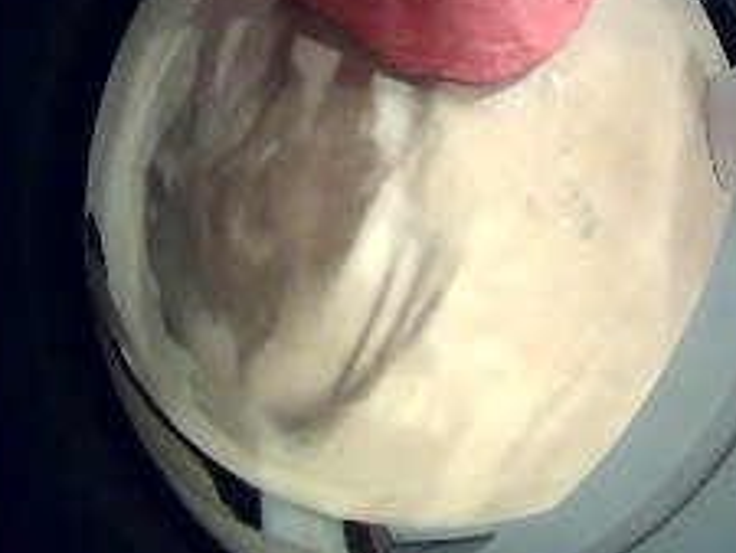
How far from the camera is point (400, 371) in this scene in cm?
14.8

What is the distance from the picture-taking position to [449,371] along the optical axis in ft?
0.480

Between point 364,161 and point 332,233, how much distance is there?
36 millimetres

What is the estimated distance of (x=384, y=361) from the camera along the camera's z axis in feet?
0.479

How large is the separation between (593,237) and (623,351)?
132 mm

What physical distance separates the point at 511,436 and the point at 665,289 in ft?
0.672

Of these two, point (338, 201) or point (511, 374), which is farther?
point (511, 374)

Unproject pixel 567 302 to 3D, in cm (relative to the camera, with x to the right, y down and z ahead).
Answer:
(12.3, 2.4, 12.5)

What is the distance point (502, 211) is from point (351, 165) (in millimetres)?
78

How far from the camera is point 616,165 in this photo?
8.8cm

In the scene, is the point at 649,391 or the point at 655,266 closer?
the point at 655,266

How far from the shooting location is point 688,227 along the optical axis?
0.088 metres

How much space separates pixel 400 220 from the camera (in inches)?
4.69

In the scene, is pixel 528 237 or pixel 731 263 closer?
pixel 528 237

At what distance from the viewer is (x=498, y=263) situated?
0.121m

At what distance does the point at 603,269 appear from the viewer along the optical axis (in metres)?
0.114

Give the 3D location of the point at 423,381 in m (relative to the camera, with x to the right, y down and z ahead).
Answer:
(0.027, 0.063, 0.149)

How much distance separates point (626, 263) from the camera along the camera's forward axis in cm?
11.1

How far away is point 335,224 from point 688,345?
32.20 inches

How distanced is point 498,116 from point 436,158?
0.132 ft

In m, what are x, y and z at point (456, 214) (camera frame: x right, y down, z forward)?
(0.041, -0.030, 0.115)
